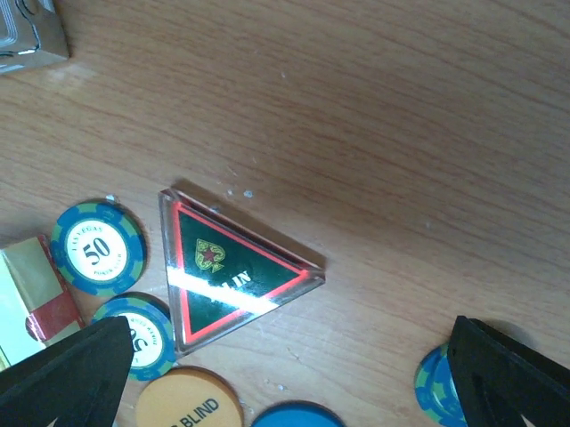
is the triangle on the gripper's right side
[a] No
[b] Yes
a

